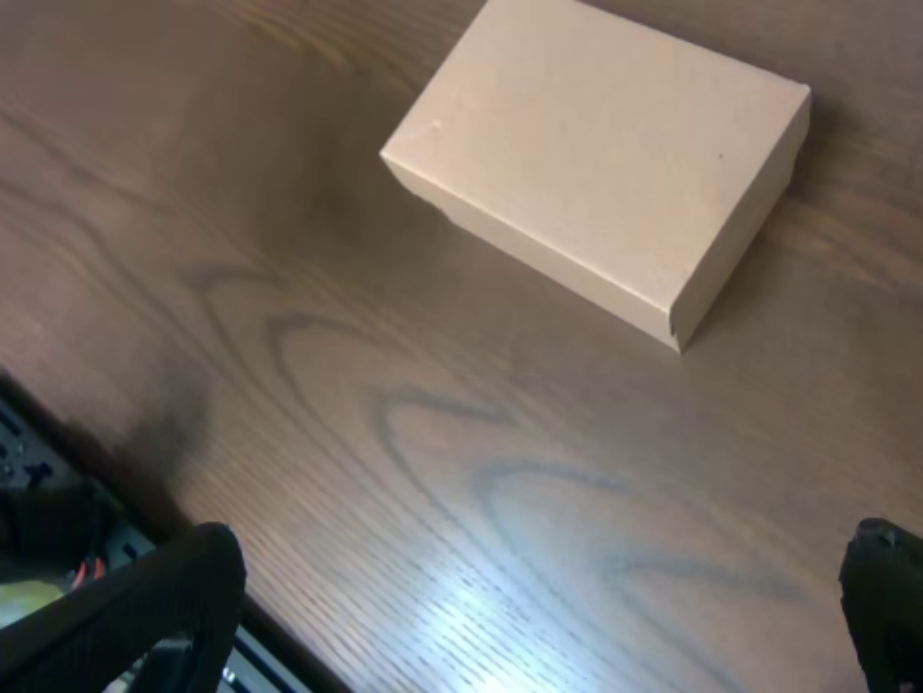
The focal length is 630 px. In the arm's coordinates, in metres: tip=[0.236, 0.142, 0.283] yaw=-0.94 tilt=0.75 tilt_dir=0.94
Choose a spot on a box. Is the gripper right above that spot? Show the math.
Box: at (589, 137)
Going straight down, the gripper lands at: (672, 538)
Offset right in the image ~ -0.025 m
Offset up in the image ~ 0.204 m
Image right, in the arm's axes = (cos(yaw), sin(yaw)) = (cos(-0.94), sin(-0.94)) = (0.590, -0.808)
Image up, in the arm's axes = (-sin(yaw), cos(yaw)) = (0.808, 0.590)
Move = offset right * image right + offset up * image up = -0.025 * (0.590, -0.808) + 0.204 * (0.808, 0.590) = (0.150, 0.141) m
Target = tip + move = (0.236, 0.142) + (0.150, 0.141) = (0.386, 0.283) m
Distance to move = sqrt(0.150**2 + 0.141**2) = 0.206 m
Lined up (within 0.02 m)? 0.206 >= 0.02, so no
